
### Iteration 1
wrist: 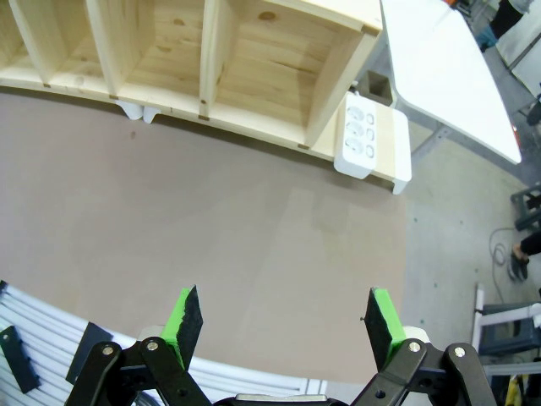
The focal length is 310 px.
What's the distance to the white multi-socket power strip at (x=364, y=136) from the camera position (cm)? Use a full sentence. In camera coordinates, the white multi-socket power strip at (x=364, y=136) has a depth of 55.8 cm.
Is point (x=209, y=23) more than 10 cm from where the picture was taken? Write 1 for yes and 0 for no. 1
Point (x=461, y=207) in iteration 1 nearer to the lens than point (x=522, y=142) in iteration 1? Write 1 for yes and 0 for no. 1
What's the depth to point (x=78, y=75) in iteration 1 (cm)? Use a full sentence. The distance from the camera to point (x=78, y=75) in iteration 1 is 50.6 cm.

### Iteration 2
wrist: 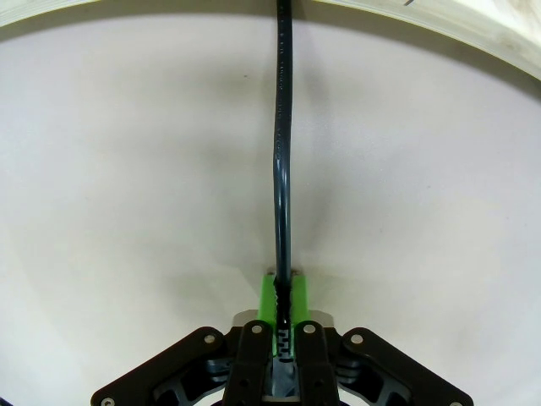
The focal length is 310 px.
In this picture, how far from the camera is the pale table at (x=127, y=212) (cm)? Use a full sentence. The pale table at (x=127, y=212) is at a depth of 15.0 cm.
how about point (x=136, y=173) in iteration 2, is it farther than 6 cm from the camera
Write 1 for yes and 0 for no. 1
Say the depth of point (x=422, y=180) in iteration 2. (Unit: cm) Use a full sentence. Point (x=422, y=180) in iteration 2 appears at a camera distance of 14.0 cm.
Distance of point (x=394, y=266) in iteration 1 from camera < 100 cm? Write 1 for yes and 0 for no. 1
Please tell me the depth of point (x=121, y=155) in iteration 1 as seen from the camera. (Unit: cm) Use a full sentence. The estimated depth of point (x=121, y=155) in iteration 1 from the camera is 53.8 cm.
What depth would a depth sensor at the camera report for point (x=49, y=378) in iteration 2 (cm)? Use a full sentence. The estimated depth of point (x=49, y=378) in iteration 2 from the camera is 19.8 cm.
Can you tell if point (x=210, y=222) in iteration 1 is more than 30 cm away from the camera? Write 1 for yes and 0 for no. 1
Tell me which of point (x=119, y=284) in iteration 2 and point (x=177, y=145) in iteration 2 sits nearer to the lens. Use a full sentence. Between point (x=119, y=284) in iteration 2 and point (x=177, y=145) in iteration 2, the one that comes first in depth is point (x=177, y=145) in iteration 2.
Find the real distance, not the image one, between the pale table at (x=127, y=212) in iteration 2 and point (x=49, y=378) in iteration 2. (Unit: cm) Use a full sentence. The straight-line distance between the pale table at (x=127, y=212) in iteration 2 and point (x=49, y=378) in iteration 2 is 20.7 cm.
